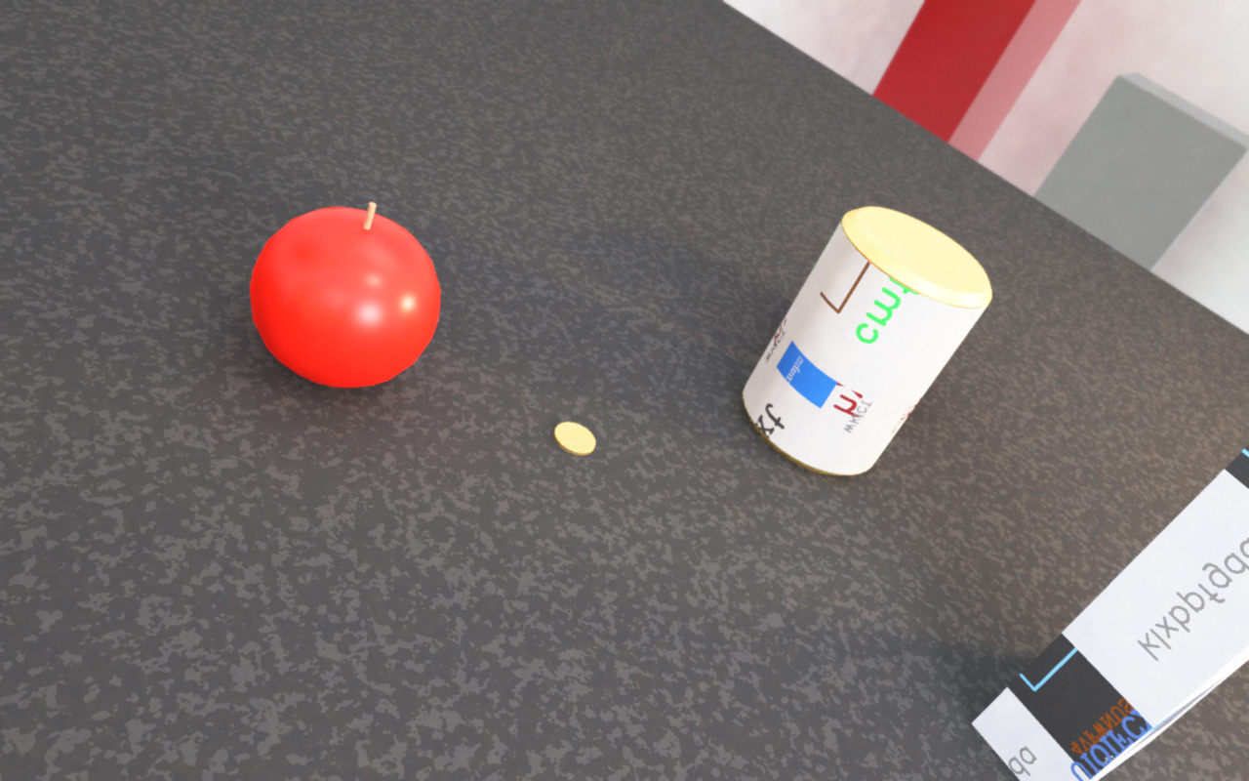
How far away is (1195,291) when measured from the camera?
9.977 feet

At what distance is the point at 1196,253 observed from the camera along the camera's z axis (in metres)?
3.052

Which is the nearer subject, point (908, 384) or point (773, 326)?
point (908, 384)

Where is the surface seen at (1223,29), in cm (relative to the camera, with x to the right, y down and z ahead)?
(181.7, -109.4, 305.7)

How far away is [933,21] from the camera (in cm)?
318.2

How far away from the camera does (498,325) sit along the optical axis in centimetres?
47.4

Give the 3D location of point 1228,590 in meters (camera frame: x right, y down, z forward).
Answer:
(0.188, 0.062, 0.313)

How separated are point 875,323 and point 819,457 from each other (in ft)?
0.243

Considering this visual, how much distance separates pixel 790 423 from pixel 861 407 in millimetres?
34

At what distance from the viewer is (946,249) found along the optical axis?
0.458 m

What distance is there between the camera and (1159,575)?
0.329m

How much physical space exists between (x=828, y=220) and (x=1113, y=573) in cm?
33.2

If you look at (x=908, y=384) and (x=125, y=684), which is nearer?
(x=125, y=684)

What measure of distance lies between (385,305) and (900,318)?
21.3 cm

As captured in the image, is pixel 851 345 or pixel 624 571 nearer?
pixel 624 571

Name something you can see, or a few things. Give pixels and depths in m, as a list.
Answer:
- coin [574, 438]: 0.427 m

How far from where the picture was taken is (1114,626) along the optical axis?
34.2 cm

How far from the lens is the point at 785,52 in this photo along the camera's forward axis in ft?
3.526
